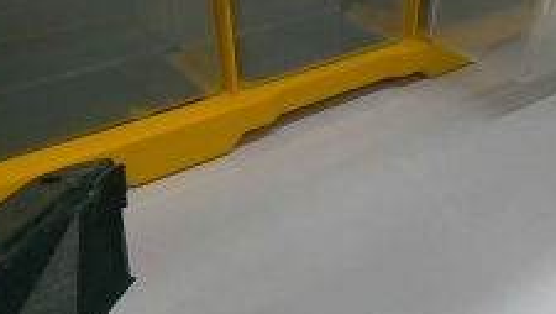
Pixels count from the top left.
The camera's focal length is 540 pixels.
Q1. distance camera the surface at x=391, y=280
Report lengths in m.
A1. 0.193 meters

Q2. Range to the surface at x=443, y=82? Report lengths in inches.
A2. 12.9 inches

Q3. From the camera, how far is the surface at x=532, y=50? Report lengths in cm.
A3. 26.0 centimeters

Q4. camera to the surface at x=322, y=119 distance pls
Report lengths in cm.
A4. 29.7 centimeters

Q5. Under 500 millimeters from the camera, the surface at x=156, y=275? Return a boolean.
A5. True

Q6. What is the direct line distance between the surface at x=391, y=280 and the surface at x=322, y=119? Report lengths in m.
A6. 0.124 meters

